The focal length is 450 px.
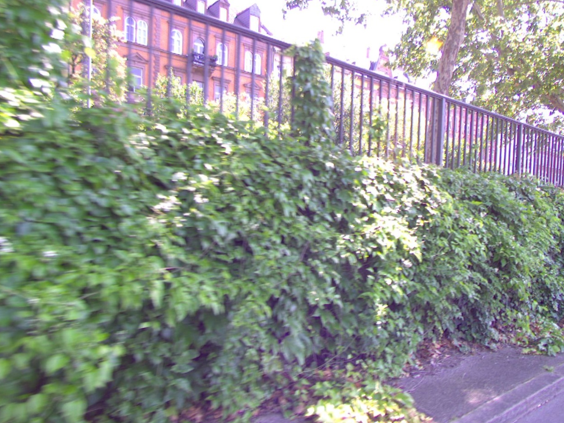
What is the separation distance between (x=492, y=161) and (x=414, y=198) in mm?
2331

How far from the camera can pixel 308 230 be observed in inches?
121

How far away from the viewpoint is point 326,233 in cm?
335

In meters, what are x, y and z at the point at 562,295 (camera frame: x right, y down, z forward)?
(3.55, 1.02, 5.51)

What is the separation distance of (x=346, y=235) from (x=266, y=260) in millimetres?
819

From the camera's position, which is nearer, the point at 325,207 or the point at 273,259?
the point at 273,259

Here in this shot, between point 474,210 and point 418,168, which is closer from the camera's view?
point 418,168

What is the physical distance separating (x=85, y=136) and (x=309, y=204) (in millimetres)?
1542

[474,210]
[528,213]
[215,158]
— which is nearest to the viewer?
[215,158]

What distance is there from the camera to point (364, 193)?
3599 millimetres

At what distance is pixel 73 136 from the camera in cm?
215

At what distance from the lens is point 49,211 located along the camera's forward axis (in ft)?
6.16

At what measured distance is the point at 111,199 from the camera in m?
2.20

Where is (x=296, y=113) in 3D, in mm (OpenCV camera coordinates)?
(119, -758, 3645)

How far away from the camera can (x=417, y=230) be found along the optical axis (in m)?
4.02

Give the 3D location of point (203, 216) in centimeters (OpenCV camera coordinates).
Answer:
(-45, 3, 263)

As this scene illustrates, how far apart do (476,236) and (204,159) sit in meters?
2.74

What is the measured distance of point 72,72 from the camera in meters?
2.73

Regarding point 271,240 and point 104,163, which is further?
point 271,240

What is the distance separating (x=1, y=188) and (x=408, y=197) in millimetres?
3045

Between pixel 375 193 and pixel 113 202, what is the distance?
234cm

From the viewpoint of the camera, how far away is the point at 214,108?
3.14 meters

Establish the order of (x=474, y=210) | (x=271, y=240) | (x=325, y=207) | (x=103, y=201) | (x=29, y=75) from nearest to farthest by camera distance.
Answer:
(x=103, y=201) < (x=29, y=75) < (x=271, y=240) < (x=325, y=207) < (x=474, y=210)
